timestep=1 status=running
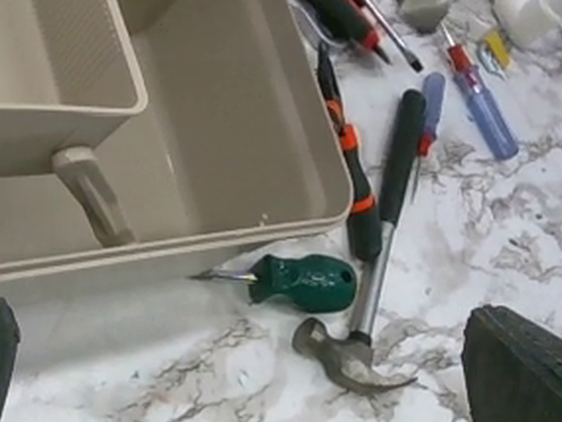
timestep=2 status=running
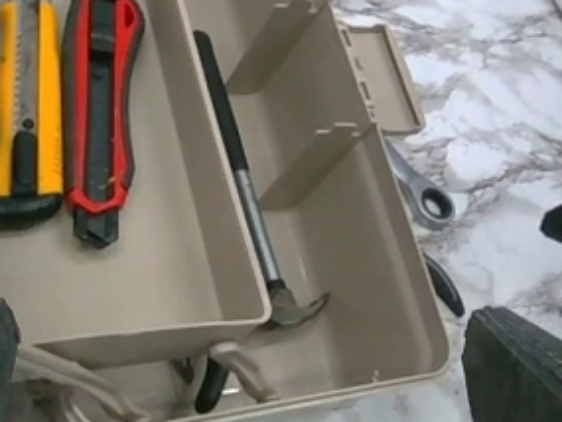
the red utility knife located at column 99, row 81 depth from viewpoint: 38 cm
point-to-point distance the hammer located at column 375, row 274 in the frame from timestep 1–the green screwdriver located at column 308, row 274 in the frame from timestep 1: 7 cm
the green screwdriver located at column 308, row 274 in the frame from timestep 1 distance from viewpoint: 43 cm
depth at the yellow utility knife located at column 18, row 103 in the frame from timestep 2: 35 cm
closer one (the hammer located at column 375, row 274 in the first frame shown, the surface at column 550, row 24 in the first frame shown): The hammer located at column 375, row 274 in the first frame shown
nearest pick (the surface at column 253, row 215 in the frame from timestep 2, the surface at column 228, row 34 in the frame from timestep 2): The surface at column 253, row 215 in the frame from timestep 2
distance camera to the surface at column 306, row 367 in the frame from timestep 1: 44 cm
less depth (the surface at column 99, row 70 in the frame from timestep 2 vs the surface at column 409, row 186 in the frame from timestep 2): The surface at column 99, row 70 in the frame from timestep 2
